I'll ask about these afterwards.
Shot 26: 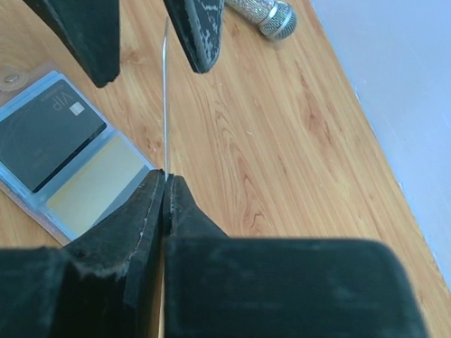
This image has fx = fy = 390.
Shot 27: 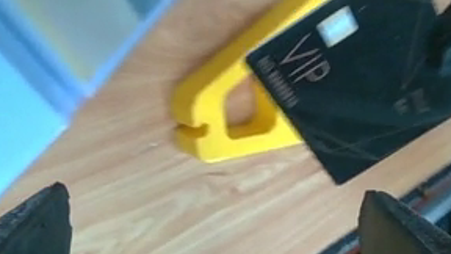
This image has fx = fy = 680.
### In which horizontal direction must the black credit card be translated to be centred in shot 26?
right

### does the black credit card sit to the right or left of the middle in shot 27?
right

